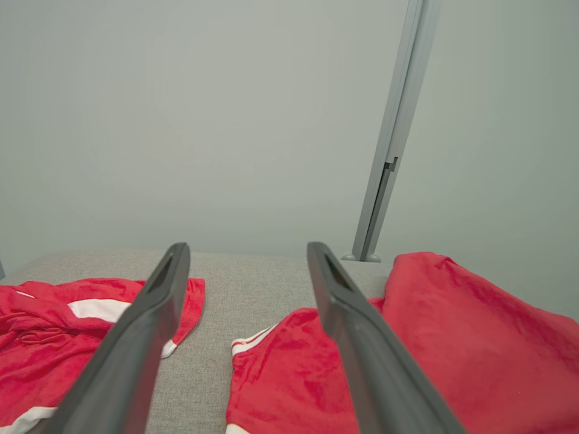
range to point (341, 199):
747 mm
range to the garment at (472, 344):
295 mm
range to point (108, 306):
252 mm
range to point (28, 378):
198 mm
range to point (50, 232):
662 mm
